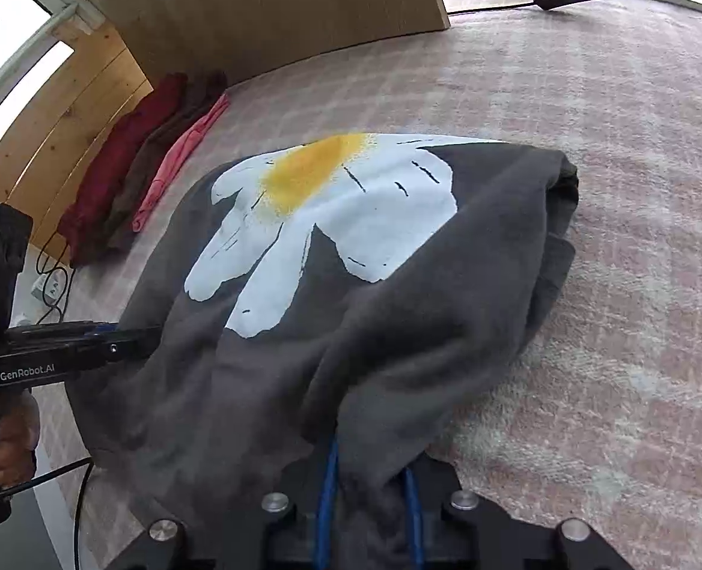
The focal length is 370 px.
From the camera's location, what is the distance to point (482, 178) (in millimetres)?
119

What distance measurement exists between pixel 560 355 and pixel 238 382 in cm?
11.4

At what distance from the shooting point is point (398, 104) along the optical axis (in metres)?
0.240

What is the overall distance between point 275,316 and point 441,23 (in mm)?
322

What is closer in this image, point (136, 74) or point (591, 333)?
point (591, 333)

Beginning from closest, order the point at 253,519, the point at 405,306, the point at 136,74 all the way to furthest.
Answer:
the point at 253,519 → the point at 405,306 → the point at 136,74

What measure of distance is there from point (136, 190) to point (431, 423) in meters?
0.394

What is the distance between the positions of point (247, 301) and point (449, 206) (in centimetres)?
8.1

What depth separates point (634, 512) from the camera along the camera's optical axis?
0.072 m

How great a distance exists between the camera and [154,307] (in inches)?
7.49

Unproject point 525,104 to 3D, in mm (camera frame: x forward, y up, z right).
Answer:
(183, 111, 100)

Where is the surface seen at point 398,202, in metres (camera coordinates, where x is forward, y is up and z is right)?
(0.124, 0.029, 0.016)

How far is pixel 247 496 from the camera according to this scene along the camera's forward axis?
11.1 cm

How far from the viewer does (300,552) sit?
5.9 centimetres

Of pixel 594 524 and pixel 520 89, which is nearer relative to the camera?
pixel 594 524

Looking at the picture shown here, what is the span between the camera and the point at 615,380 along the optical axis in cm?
9.7

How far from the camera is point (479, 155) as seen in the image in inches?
4.92

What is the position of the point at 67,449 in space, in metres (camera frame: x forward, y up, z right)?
(0.274, -0.159, -0.304)

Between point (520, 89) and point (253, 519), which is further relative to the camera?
point (520, 89)

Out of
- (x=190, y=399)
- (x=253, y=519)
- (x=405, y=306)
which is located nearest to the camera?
(x=253, y=519)

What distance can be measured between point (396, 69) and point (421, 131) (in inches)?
4.26

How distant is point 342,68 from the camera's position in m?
0.324

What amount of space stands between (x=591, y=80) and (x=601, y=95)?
0.067 ft
